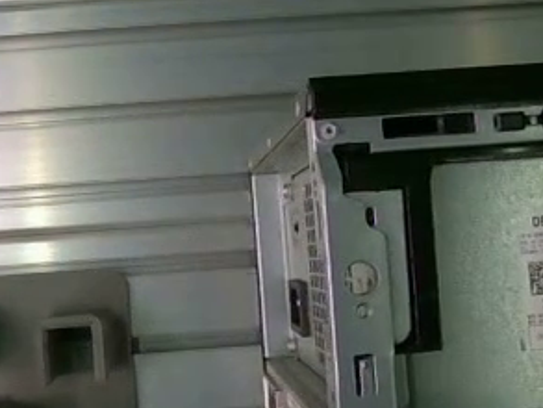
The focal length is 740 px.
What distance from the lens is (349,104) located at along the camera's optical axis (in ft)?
0.699

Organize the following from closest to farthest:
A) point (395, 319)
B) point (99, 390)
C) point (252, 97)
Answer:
point (395, 319) < point (99, 390) < point (252, 97)

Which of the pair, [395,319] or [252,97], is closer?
[395,319]

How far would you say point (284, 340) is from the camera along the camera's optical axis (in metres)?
0.360

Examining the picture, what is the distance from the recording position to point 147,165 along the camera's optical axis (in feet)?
1.227

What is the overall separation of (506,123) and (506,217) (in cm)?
2.9

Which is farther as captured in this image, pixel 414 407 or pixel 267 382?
pixel 267 382

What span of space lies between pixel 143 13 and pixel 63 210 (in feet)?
0.362

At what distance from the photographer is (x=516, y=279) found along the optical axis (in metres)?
0.227

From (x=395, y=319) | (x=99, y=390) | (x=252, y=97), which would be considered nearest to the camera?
(x=395, y=319)

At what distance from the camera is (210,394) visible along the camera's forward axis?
370 mm

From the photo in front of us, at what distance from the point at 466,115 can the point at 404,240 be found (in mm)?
40

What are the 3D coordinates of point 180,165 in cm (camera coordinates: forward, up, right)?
(37.6, 1.9, -4.7)

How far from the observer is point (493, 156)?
227 millimetres

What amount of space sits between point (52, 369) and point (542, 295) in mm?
211

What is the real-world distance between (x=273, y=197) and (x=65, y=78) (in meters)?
0.123

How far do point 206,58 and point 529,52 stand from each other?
17.0 cm

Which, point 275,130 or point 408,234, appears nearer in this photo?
point 408,234

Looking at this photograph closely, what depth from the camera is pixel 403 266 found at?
21.0cm

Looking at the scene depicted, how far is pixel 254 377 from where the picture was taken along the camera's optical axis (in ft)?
1.223

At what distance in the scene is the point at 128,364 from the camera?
0.361 m

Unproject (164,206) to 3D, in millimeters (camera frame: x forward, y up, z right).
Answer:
(374, -2, -56)

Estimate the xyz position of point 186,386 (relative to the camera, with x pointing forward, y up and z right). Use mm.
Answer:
(368, -93, -44)
